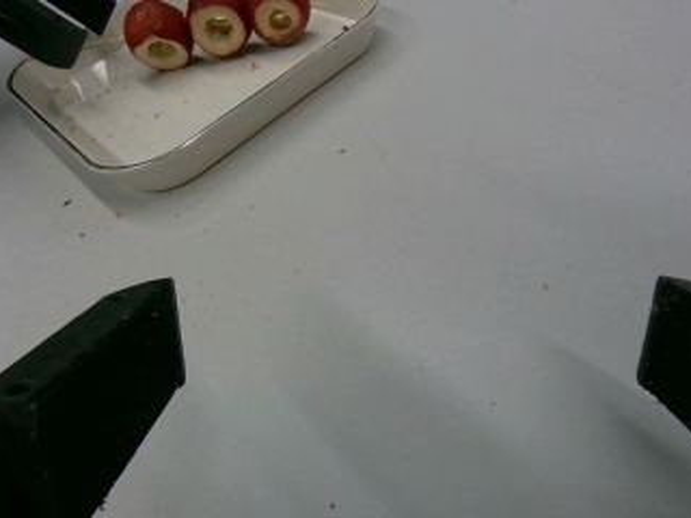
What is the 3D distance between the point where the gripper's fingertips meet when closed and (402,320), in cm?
2.0

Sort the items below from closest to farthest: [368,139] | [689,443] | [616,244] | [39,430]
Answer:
[39,430], [689,443], [616,244], [368,139]

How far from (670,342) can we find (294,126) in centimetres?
15.7

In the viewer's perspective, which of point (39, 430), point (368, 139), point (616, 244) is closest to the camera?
point (39, 430)

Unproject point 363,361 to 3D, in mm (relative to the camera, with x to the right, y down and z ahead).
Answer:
(5, 27, 125)

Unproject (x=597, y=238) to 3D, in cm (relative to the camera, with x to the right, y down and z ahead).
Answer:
(7.2, -0.6, 13.1)

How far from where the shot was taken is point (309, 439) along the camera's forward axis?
115 millimetres

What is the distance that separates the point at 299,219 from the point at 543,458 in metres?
0.103

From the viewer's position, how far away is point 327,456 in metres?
0.112

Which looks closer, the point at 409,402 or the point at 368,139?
the point at 409,402

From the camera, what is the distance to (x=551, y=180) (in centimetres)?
14.8

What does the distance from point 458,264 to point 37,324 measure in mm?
139

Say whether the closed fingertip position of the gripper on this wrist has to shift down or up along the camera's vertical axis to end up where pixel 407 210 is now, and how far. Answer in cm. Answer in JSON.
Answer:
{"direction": "up", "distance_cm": 2.4}

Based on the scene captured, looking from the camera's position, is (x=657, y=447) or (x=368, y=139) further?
(x=368, y=139)

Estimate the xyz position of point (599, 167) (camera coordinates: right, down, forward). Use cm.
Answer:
(8.2, -3.0, 14.7)

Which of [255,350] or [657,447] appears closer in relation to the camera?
[657,447]

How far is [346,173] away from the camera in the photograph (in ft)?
0.561

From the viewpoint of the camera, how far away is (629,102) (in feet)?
0.530

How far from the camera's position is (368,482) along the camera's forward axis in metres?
0.106

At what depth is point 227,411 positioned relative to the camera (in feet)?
0.410

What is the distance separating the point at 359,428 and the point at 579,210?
0.091 meters

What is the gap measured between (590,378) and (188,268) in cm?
12.4

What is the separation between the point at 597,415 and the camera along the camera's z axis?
0.104 m

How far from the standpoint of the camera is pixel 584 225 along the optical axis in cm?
13.5

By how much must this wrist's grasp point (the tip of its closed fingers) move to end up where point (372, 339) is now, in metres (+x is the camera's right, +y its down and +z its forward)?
(-0.006, 0.014, 0.016)

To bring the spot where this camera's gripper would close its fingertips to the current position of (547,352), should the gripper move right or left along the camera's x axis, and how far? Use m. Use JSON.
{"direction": "right", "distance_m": 0.037}

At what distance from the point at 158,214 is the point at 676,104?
0.190 metres
